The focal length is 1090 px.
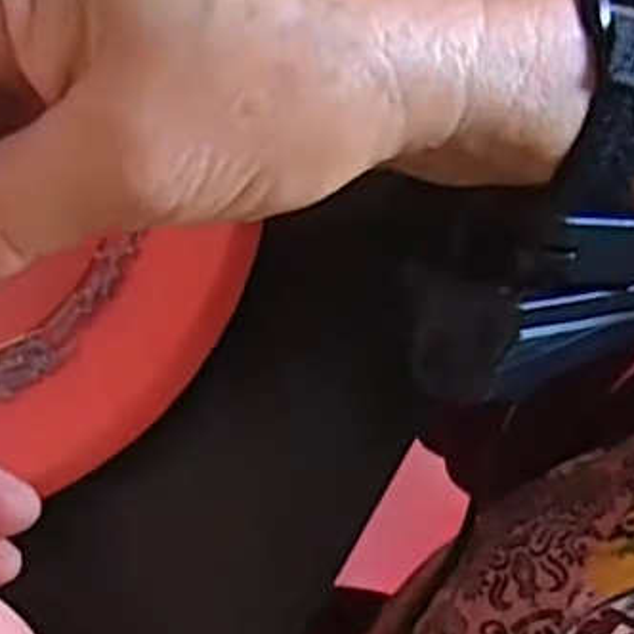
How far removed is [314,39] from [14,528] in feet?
0.429

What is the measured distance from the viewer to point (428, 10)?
0.197 metres

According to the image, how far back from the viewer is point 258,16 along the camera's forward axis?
18.4cm

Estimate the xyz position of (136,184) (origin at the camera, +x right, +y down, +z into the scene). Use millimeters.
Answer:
(-31, -23, 187)

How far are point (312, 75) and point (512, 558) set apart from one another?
0.179 metres

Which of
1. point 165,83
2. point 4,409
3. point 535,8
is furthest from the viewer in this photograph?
point 4,409

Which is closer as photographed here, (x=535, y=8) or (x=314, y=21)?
(x=314, y=21)

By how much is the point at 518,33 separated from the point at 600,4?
0.064 ft

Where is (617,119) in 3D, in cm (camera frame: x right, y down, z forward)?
(6.0, -4.0, 22.0)

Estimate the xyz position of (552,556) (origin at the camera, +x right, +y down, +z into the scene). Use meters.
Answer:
(0.065, 0.066, 0.308)

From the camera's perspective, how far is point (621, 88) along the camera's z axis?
0.215m

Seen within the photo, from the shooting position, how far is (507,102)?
0.687 feet

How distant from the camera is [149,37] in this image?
0.180m

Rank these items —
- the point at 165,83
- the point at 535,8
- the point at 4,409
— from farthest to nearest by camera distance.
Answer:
the point at 4,409, the point at 535,8, the point at 165,83

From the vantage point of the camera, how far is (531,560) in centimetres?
31.1

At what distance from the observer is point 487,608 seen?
30.8 centimetres

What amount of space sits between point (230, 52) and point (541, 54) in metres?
0.063

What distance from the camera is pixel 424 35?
0.196 meters

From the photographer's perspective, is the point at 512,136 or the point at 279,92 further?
the point at 512,136

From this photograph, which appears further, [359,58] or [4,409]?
[4,409]

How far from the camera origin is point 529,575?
1.011ft

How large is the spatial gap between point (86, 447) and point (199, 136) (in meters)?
0.123

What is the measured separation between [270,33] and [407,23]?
0.087 ft
